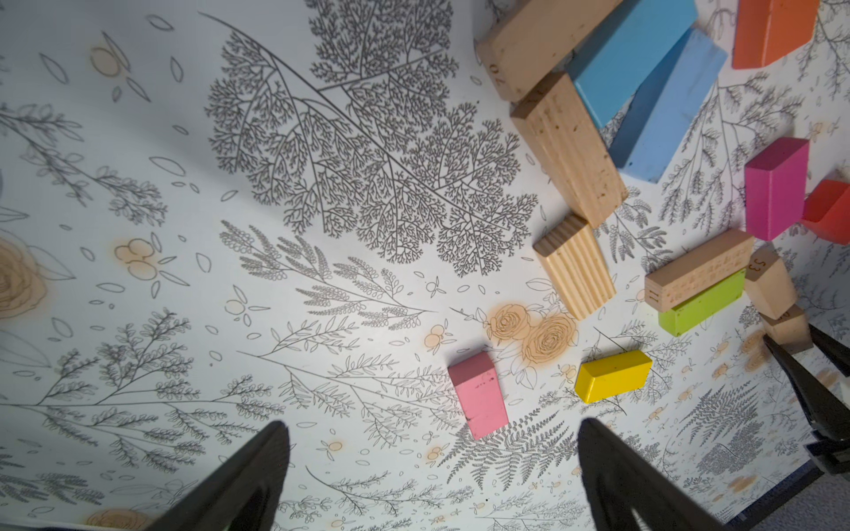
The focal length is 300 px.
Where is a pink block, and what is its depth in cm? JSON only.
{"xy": [478, 396], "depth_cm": 19.6}
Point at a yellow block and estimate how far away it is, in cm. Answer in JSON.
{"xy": [612, 374], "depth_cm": 22.9}
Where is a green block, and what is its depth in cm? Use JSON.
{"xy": [699, 306], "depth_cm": 22.1}
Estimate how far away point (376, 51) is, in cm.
11.6
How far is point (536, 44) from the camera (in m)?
0.117
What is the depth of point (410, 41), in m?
0.118
